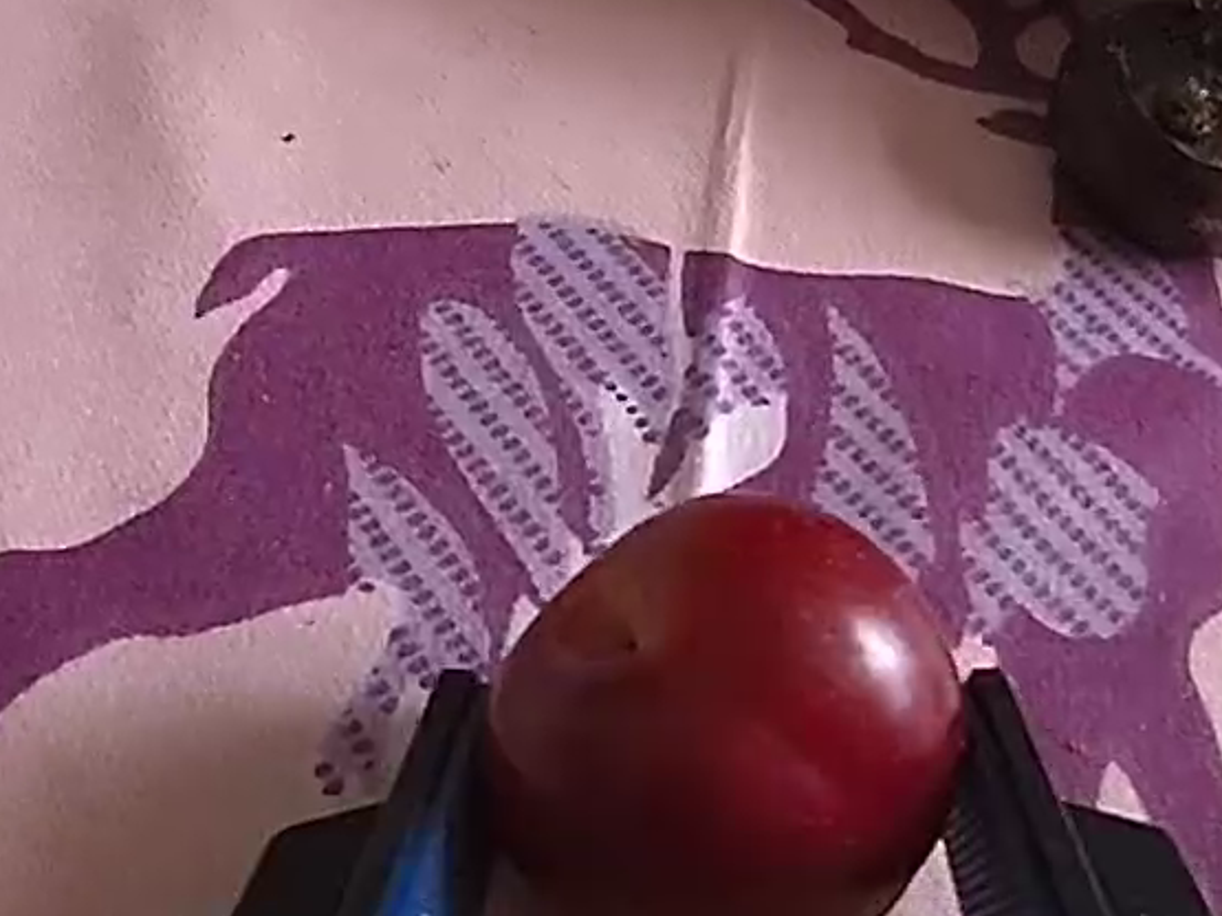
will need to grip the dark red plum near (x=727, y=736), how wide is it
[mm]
Just about 40 millimetres.
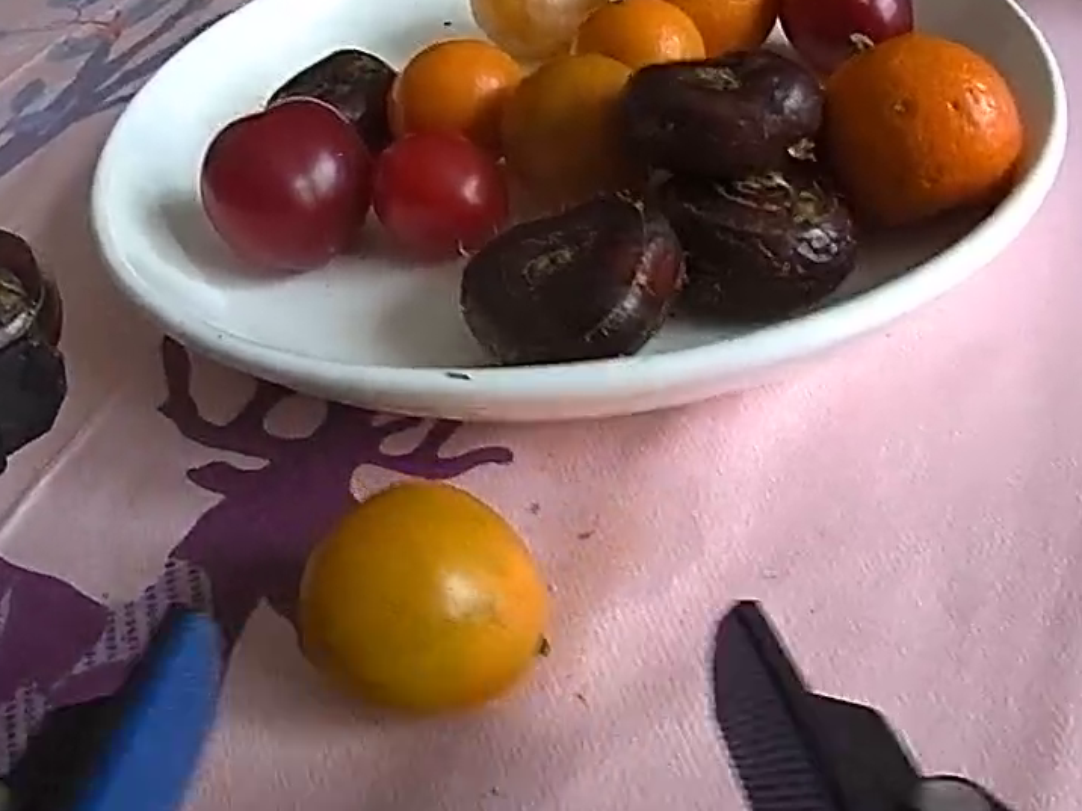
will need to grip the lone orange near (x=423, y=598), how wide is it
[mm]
Just about 36 millimetres.
